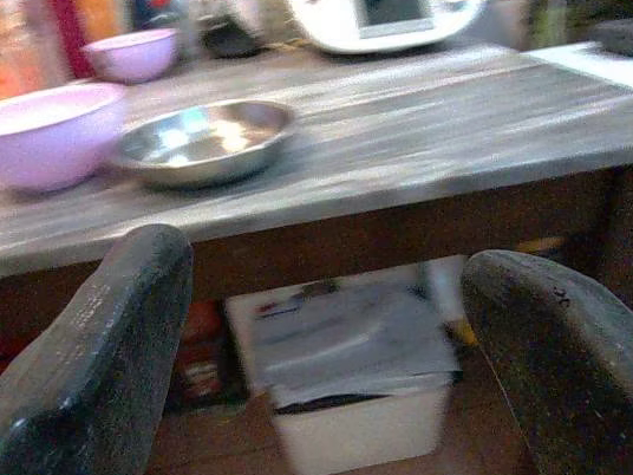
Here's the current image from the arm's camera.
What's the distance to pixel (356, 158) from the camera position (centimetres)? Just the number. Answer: 38.8
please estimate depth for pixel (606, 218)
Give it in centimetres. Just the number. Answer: 41.0
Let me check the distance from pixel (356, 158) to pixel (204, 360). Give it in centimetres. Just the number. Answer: 78.9
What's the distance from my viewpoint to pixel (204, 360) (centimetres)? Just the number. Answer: 104.6
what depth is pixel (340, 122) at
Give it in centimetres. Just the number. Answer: 46.7
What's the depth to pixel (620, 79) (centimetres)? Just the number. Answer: 50.3
